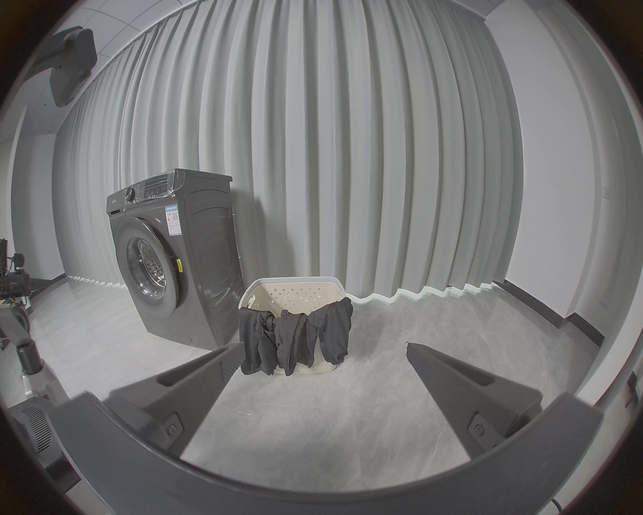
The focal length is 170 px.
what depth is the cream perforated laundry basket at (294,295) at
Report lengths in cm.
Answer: approx. 79.5 centimeters
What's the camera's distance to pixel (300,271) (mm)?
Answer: approx. 1171 millimeters
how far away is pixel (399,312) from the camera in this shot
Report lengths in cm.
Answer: approx. 105.1 centimeters
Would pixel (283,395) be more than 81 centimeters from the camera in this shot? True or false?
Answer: false
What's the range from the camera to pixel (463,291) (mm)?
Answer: approx. 1200 millimeters
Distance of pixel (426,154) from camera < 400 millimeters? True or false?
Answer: false
